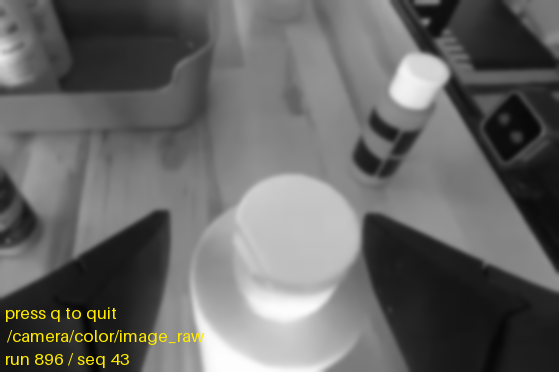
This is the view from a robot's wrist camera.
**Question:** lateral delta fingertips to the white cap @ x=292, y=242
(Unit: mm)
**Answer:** 2 millimetres to the right

